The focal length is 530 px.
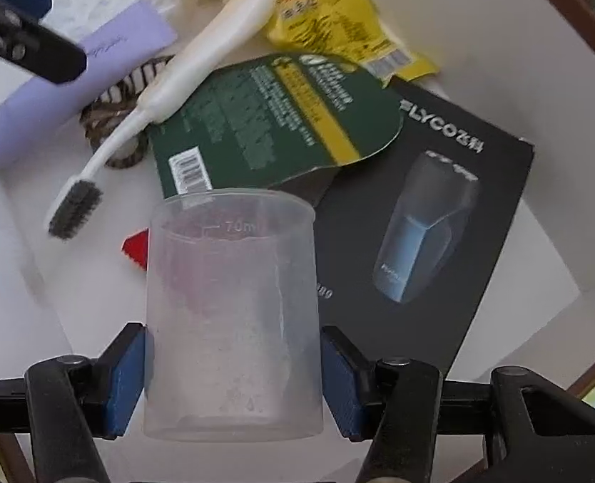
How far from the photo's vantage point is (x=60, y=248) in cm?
24.2

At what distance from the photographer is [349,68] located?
0.816ft

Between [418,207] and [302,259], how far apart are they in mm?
94

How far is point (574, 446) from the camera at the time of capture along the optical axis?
66mm

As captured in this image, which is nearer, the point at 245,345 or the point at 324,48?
the point at 245,345

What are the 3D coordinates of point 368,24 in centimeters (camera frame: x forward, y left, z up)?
(29.6, -4.4, 12.7)

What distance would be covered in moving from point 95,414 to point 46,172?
0.201m

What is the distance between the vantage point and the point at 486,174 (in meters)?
0.225

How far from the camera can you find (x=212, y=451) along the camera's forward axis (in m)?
0.221

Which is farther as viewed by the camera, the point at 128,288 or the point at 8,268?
the point at 128,288

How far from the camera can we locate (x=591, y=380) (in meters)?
0.133

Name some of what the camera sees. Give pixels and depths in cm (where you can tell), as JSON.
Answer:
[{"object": "white toothbrush", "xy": [163, 95], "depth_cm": 23.0}, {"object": "clear plastic measuring cup", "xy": [234, 316]}, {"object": "tube", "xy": [80, 87]}]

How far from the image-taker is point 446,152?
22.7 cm

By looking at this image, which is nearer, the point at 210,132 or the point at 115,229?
the point at 210,132

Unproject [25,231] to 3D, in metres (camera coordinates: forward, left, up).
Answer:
(0.242, 0.135, 0.004)

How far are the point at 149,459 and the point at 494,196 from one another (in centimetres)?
19.0

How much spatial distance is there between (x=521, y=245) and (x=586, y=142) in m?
0.071

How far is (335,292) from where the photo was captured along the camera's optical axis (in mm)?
204
